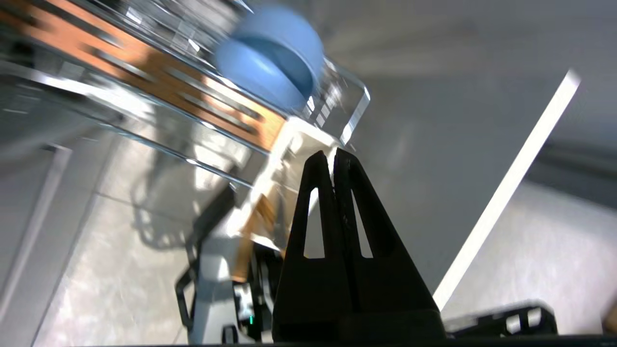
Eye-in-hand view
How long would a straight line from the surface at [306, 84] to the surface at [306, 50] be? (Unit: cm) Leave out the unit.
4

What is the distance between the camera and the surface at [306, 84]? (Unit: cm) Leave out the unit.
37

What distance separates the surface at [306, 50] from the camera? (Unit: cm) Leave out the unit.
35

